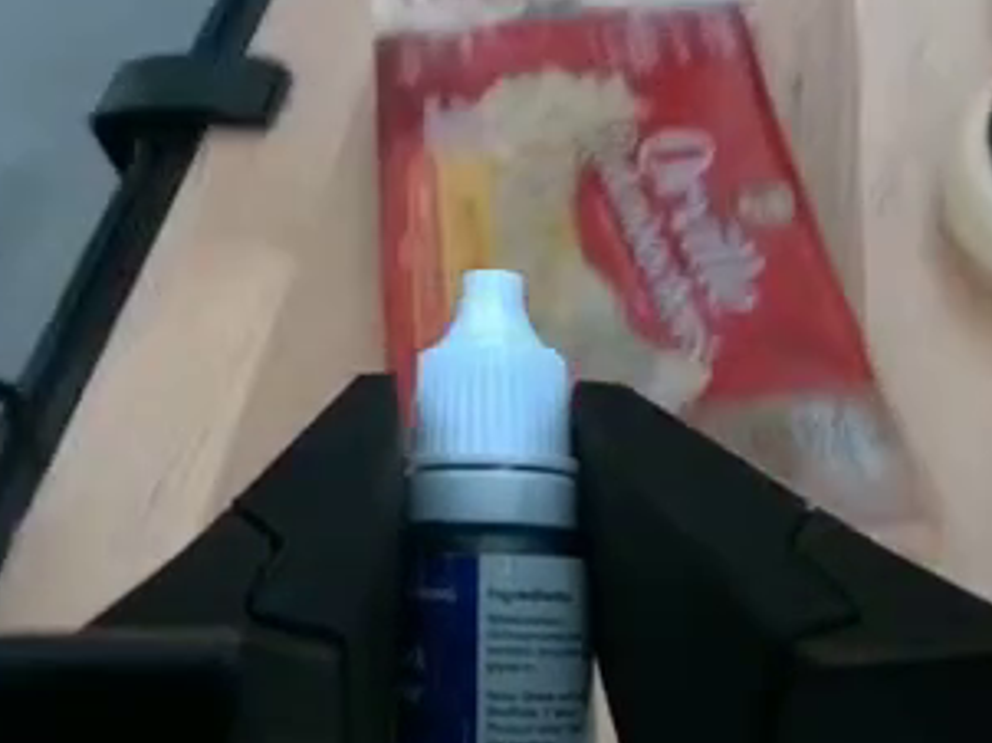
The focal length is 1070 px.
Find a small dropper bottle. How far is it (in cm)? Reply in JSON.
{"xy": [491, 724], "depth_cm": 8.2}
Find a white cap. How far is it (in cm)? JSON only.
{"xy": [491, 376], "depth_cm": 9.4}
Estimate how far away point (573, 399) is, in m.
0.099
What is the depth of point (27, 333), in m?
0.288
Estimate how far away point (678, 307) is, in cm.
23.7
